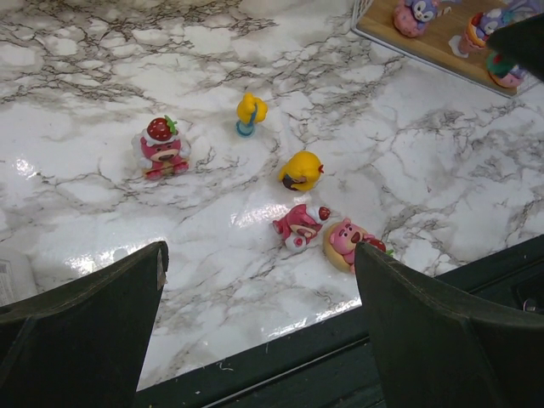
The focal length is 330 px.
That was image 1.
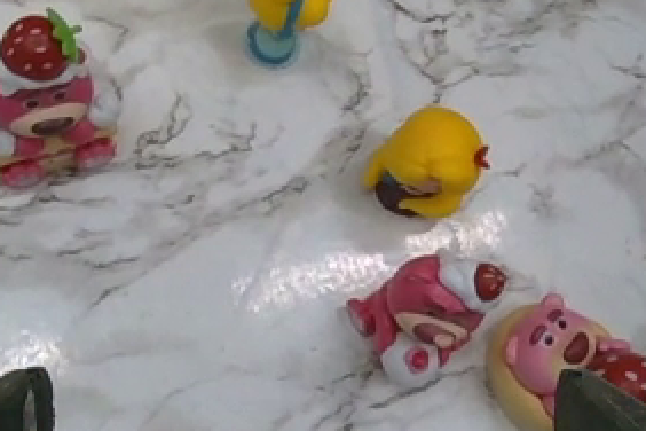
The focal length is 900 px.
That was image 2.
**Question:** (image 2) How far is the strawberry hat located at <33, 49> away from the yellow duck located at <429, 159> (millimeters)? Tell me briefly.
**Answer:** 142 millimetres or so.

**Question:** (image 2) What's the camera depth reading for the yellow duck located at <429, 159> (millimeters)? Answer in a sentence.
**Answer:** The yellow duck located at <429, 159> sits about 331 millimetres away.

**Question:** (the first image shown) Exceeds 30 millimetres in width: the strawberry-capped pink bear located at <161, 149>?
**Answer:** yes

